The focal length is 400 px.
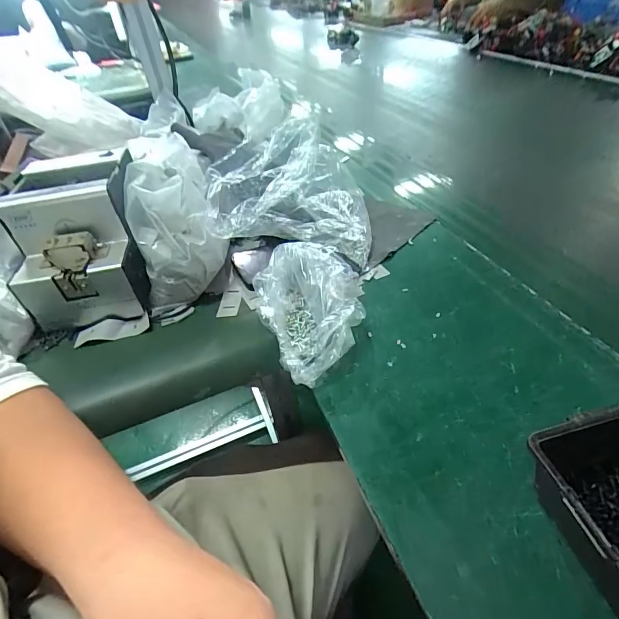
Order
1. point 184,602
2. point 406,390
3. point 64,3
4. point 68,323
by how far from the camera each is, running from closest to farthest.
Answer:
point 184,602 < point 406,390 < point 68,323 < point 64,3

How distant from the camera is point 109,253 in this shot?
1.547 ft

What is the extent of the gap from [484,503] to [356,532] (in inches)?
9.13

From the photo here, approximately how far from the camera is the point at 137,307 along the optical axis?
0.488 meters

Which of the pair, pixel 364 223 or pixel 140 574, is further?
pixel 364 223

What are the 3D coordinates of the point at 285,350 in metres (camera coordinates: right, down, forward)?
(-0.025, 0.044, 0.426)

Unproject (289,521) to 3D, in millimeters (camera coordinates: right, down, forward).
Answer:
(-23, 237, 453)

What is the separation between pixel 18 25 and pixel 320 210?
2.047 metres

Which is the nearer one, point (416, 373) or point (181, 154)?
point (416, 373)

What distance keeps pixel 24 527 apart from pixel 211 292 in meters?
0.312

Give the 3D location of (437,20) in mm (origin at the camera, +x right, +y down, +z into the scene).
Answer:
(563, -1271, 1775)

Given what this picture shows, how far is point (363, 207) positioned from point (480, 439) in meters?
0.387

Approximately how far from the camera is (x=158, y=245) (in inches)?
18.30

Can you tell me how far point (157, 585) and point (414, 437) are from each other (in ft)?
0.743

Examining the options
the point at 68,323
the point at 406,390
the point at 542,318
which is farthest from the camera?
the point at 68,323

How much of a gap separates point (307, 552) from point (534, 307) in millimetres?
369

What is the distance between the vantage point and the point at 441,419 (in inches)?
14.36

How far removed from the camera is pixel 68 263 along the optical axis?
449mm

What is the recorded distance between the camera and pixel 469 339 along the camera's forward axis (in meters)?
0.428

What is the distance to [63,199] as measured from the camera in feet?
1.501

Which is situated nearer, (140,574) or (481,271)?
(140,574)

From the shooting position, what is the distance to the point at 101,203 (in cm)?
46.0

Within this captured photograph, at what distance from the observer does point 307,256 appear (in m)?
0.467
